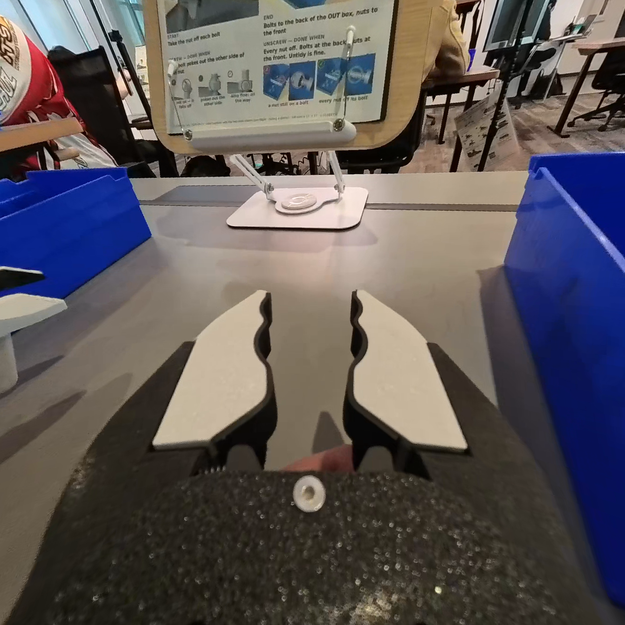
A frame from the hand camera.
further back: point [608, 255] or point [81, 249]:
Point [81, 249].
farther item, point [276, 170] vs point [213, 324]:
Point [276, 170].
shallower of point [513, 439] and point [203, 321]:
Point [513, 439].
point [198, 158] distance from viewpoint:
255.1 cm.
Euclidean distance point [81, 249] to point [608, 255]:
49.0 cm.
